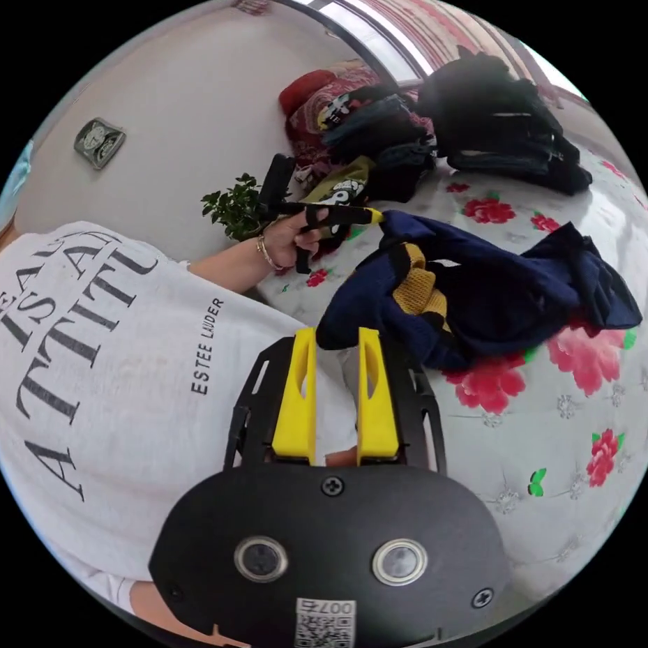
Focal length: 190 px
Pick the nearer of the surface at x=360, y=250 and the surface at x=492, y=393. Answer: The surface at x=492, y=393
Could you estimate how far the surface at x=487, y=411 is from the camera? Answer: 8 inches
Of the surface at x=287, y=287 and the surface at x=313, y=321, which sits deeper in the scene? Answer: The surface at x=287, y=287
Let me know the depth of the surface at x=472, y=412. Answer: 8 inches
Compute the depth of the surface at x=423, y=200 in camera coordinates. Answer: 21 inches
